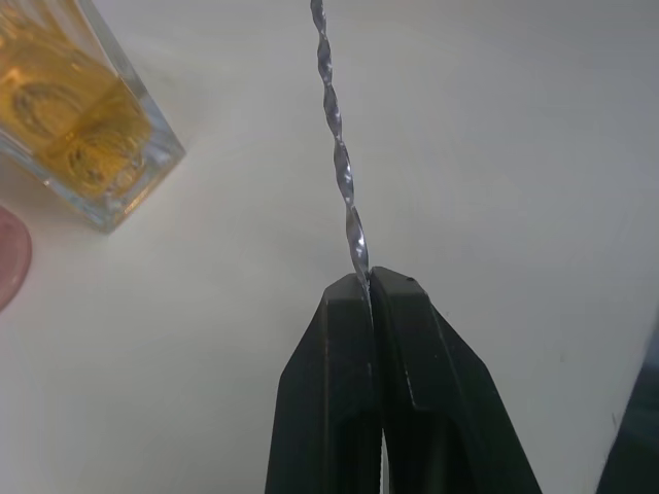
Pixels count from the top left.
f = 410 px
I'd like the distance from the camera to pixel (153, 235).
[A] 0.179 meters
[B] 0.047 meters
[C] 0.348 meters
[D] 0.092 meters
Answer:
A
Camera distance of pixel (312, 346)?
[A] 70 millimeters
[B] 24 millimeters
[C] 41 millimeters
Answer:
A
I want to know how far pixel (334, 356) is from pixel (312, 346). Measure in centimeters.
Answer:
0.6 centimeters
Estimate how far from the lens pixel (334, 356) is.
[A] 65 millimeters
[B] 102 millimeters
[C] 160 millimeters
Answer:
A
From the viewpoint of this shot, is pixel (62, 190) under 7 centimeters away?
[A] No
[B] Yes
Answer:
A
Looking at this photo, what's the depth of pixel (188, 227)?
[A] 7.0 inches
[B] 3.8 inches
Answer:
A
